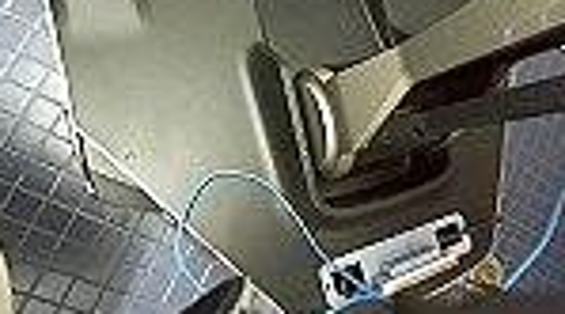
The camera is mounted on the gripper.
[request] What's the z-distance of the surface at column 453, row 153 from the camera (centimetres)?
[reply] 43.9cm
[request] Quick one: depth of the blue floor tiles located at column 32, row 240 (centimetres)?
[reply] 58.8cm
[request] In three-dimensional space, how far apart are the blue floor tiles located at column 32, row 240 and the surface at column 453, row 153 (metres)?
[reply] 0.688m
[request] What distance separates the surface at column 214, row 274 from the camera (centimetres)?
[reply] 68.5cm
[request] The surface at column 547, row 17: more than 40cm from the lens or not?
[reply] no
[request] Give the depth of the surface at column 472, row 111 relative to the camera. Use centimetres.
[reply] 23.0cm
